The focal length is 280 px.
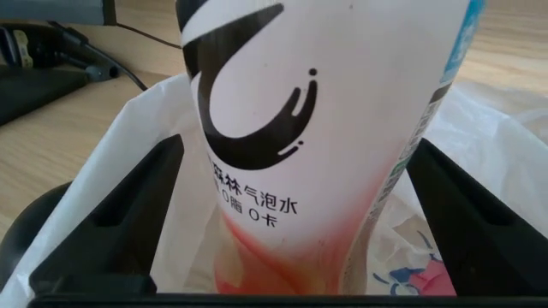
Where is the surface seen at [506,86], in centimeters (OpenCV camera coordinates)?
(25.1, -7.2, 29.9)

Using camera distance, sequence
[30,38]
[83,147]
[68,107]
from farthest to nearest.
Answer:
[30,38] > [68,107] > [83,147]

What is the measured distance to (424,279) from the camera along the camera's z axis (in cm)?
15.5

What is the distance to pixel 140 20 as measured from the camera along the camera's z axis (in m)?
0.417

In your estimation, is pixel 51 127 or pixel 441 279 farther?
pixel 51 127

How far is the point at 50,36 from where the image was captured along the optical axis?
0.420 m

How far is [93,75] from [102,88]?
0.038 metres

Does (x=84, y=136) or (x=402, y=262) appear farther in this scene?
(x=84, y=136)

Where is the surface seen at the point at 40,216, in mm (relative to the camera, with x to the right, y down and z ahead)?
(-120, 32, 143)

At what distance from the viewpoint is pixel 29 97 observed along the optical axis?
323 millimetres

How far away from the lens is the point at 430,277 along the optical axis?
0.156 m

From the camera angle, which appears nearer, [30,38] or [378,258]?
[378,258]

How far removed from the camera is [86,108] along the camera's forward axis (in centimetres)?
32.8

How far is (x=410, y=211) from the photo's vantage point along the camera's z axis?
0.174 metres

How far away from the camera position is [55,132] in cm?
28.2

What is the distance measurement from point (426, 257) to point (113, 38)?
498mm

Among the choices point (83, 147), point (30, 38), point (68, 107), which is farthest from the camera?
point (30, 38)

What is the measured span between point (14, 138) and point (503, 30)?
0.492 meters

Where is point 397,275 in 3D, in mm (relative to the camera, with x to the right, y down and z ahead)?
(70, 68, 156)

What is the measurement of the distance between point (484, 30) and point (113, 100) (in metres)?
0.423

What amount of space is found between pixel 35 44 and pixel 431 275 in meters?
0.574

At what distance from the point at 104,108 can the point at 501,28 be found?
1.427ft

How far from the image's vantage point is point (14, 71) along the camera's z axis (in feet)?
1.271
